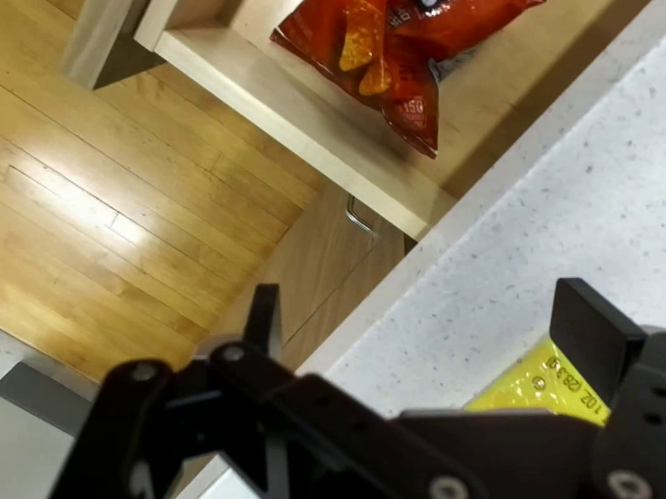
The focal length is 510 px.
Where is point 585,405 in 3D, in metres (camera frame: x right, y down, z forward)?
(0.111, 0.069, 0.227)

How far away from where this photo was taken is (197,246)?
4.590 feet

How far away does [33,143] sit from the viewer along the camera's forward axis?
130.7 centimetres

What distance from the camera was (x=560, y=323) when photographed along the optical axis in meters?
0.16

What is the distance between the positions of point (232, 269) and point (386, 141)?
1117mm

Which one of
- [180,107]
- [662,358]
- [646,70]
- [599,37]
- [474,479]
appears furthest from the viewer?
[180,107]

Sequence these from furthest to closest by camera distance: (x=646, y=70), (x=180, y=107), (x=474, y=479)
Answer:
1. (x=180, y=107)
2. (x=646, y=70)
3. (x=474, y=479)

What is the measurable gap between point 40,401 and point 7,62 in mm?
1034

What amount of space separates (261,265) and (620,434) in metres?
1.32

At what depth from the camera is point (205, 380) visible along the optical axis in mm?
113

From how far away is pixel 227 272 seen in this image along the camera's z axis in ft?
4.68

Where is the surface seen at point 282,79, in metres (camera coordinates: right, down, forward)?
(-0.033, -0.112, 0.334)

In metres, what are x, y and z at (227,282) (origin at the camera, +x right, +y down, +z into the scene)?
(-0.302, 0.094, 1.440)

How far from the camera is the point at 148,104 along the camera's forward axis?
1229 millimetres

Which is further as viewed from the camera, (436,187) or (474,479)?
(436,187)

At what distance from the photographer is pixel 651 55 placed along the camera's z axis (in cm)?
18.8

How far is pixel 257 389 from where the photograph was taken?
100 millimetres

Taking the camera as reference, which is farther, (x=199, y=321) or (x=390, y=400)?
(x=199, y=321)

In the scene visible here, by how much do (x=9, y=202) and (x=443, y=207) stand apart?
4.750ft

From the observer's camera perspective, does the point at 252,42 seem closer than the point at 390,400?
No

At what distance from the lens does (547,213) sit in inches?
8.54

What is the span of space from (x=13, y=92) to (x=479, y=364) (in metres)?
1.39

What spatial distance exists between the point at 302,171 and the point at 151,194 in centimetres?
41.5
